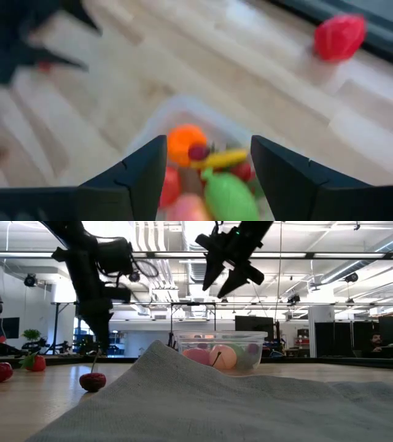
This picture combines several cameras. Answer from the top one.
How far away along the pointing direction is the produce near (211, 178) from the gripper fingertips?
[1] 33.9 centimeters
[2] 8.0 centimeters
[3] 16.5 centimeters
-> 2
